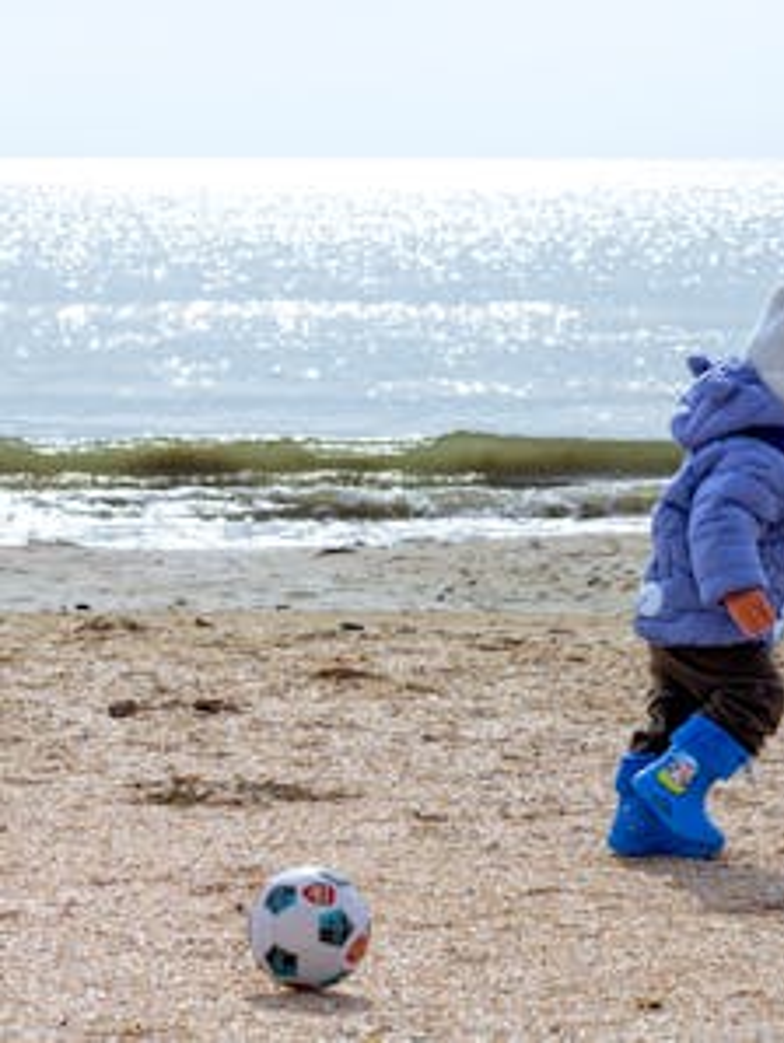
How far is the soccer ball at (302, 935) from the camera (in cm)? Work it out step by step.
Edge pixels: (310, 865), (310, 991)
Physical span ≈ 25.5 cm
Span in the image = 991 − 865 = 126 px
Focal length ≈ 5400 px
Distance = focal length × physical span ÷ span in the image = 5400 × 25.5 ÷ 126 = 1092.9 cm
